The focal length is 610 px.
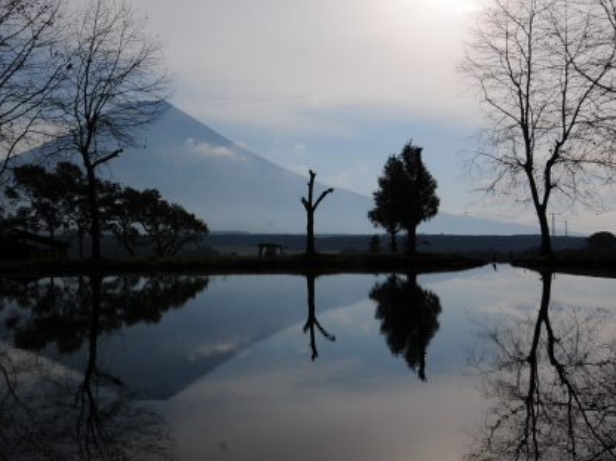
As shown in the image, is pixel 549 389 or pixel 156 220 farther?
pixel 156 220

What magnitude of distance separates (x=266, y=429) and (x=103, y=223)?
57.6m

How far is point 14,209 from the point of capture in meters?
63.4

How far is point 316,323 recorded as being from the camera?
39.5 feet

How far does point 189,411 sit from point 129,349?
11.4 ft

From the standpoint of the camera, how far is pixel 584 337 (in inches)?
409

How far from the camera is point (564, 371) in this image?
25.6 ft

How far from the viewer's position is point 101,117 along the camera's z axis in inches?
1118

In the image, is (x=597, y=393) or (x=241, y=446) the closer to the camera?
(x=241, y=446)

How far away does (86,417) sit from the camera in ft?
17.0

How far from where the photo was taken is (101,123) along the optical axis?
28418mm

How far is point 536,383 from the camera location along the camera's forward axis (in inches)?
282

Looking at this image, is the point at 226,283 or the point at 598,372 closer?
the point at 598,372

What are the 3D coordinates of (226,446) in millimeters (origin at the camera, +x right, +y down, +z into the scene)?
(-644, 1681, 4677)

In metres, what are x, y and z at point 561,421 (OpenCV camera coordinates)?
(2.10, 1.62, 5.64)

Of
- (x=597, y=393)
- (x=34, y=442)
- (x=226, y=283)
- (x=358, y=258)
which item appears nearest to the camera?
(x=34, y=442)

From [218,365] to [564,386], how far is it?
155 inches

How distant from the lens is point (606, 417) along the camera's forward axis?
5.81m

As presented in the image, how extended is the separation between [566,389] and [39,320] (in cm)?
891

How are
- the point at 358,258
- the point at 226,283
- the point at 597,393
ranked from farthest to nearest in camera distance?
the point at 358,258, the point at 226,283, the point at 597,393

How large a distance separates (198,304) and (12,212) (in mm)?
57214

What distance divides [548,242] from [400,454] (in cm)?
3076

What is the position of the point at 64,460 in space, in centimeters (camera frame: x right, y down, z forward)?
(-175, 166, 414)
